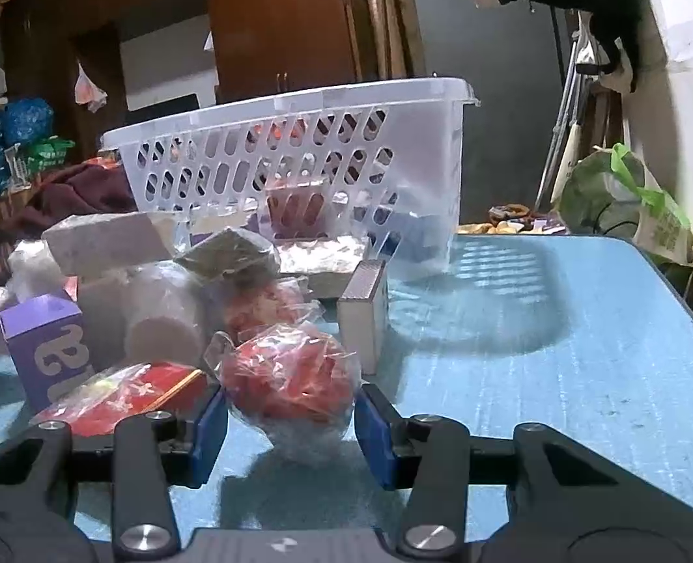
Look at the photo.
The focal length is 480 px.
Prompt: How far back from the lens is the red flat packet near 128,399? A rough figure will do.
Response: 141 millimetres

Prompt: Between the red bagged ball near 291,373 and the grey block near 363,313, what's closest to the camera?
Response: the red bagged ball

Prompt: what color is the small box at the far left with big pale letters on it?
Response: the box with the pale letters is purple.

Prompt: Depth reading at the point at 185,81? A rough figure will do.
Response: 3098 millimetres

Prompt: The purple box near 47,347 or the basket near 297,150, which one's closer?
Response: the purple box

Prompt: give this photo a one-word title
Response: clutter

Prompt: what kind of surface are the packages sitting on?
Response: they're sitting on a light blue tabletop.

